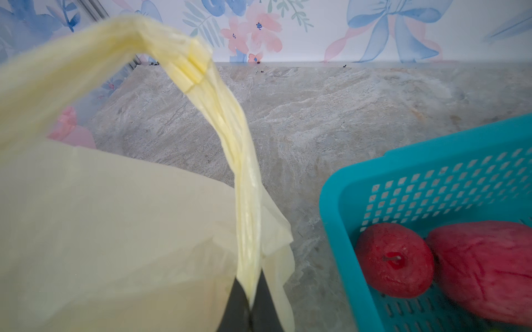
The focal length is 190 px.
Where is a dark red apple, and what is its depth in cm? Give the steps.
Location: (394, 255)
Endpoints: (380, 292), (409, 229)
Span in the image = sqrt((409 - 380)^2 + (292 - 229)^2) = 69 px
Physical span: about 5.9 cm
Depth = focal length * physical span / span in the image = 190 * 5.9 / 69 = 16.2 cm
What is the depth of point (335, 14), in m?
0.335
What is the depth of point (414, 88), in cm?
31.7
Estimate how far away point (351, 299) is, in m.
0.116
